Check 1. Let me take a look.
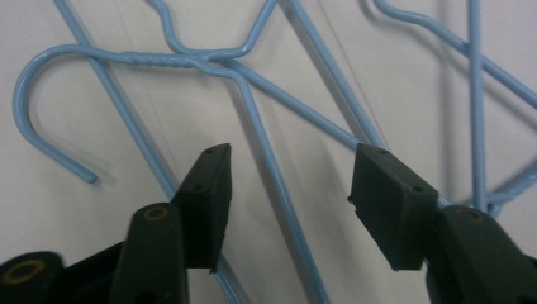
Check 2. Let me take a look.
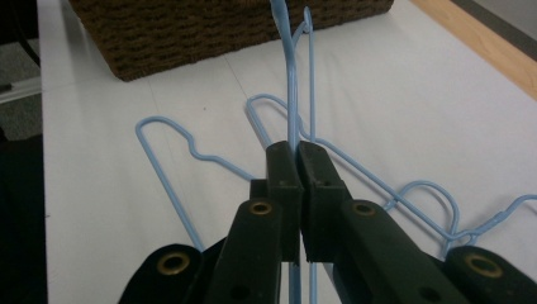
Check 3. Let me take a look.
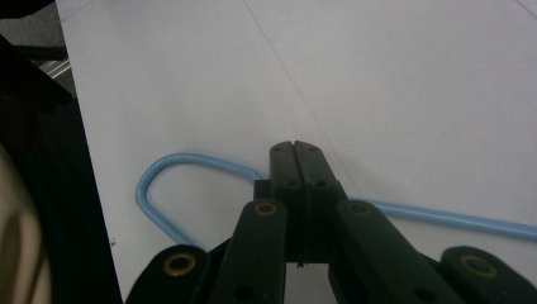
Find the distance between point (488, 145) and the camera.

I'd say 9.9 cm.

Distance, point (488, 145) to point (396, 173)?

It comes to 3.3 cm.

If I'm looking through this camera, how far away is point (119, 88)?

About 15.0 cm from the camera.

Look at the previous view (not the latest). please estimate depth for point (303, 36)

About 35.4 cm from the camera.

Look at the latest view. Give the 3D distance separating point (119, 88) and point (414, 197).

I get 15.3 cm.

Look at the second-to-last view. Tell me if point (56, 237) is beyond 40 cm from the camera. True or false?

false

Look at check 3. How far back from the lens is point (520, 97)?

The depth is 10.0 cm.

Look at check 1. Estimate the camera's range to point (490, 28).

13.4 cm from the camera.

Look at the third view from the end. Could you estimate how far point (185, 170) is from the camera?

That's 12.3 cm.

